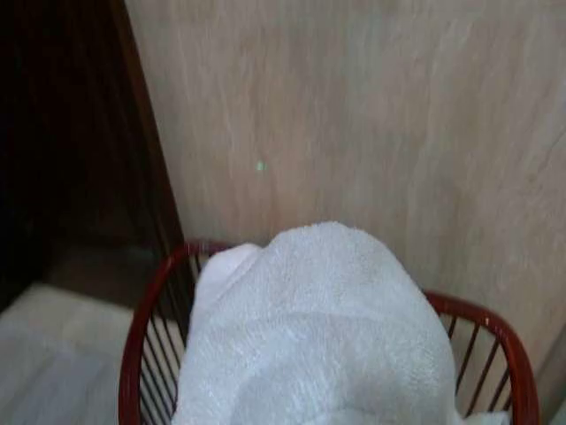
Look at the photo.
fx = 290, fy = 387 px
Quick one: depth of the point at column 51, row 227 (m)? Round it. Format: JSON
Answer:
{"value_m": 0.80}
